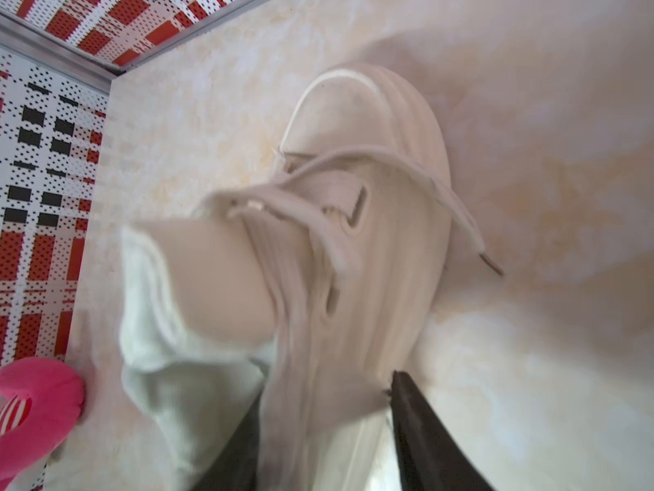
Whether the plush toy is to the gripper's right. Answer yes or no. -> no
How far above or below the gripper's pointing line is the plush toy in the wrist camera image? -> 21 centimetres down
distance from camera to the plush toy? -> ~30 centimetres
